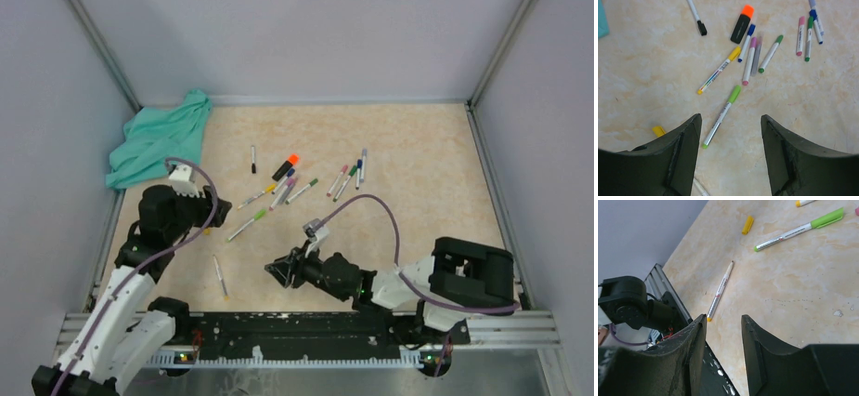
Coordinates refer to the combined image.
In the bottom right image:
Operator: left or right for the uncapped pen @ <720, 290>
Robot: Left
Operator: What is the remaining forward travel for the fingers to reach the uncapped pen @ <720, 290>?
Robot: 13.6 cm
